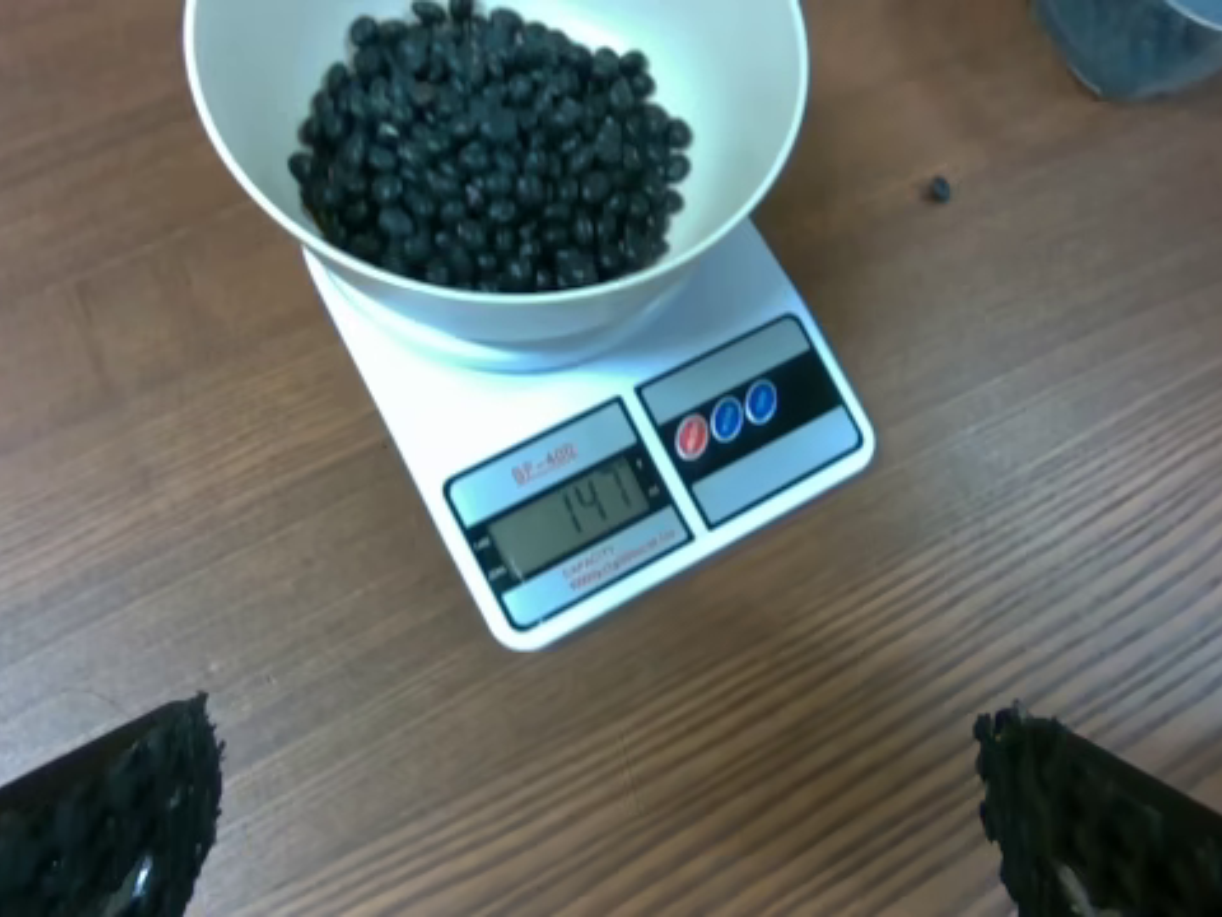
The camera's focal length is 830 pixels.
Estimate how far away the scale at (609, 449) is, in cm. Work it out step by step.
True span ≈ 15.0 cm
Edges: (405, 462), (777, 266)
Span in pixels = √((777 − 405)² + (462 − 266)²) = 420 px
Depth = focal length × true span ÷ span in pixels = 830 × 15.0 ÷ 420 = 29.6 cm
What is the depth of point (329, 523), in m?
0.283
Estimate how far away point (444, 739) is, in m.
0.269
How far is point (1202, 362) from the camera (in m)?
0.343
